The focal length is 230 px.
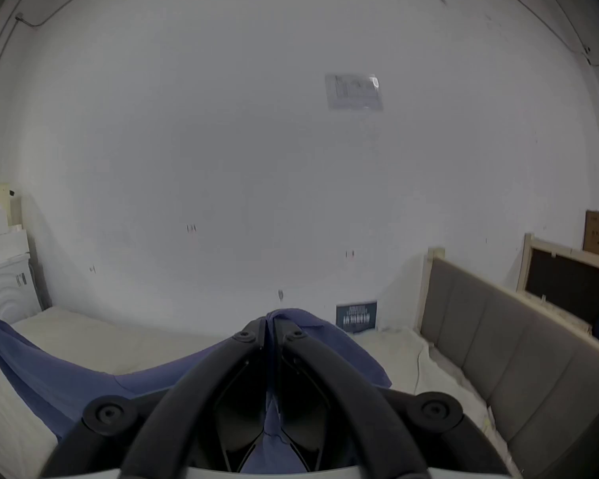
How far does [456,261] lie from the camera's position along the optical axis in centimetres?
88.5

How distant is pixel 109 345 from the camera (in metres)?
0.64

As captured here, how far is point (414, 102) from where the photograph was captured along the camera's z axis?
0.75 m

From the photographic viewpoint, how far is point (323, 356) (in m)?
0.07

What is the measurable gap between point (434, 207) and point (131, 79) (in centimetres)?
148.1

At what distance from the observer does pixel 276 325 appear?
0.329 feet

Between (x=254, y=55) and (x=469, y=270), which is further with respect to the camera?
(x=469, y=270)

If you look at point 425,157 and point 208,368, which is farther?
point 425,157

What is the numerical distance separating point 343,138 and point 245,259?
1.925ft

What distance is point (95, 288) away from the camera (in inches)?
33.12

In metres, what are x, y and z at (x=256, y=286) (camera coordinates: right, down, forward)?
(-0.165, 0.184, 0.859)

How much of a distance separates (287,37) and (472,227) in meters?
1.17

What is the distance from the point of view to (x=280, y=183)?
79.4 centimetres

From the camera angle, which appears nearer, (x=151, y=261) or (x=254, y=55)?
(x=254, y=55)

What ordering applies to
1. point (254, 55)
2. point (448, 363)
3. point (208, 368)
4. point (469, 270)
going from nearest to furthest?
point (208, 368), point (448, 363), point (254, 55), point (469, 270)

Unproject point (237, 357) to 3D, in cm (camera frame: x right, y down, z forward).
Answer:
(-2.1, 4.3, 7.2)

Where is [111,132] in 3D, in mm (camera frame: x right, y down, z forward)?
(-858, -486, 705)

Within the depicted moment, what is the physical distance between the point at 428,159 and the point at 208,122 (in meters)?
0.90

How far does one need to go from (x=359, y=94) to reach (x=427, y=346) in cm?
94.3

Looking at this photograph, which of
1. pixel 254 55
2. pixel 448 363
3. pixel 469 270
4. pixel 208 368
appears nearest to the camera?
pixel 208 368

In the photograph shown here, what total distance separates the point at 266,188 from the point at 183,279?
0.51 metres

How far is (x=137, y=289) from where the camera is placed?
84.5 cm

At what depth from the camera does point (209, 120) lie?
2.407 feet
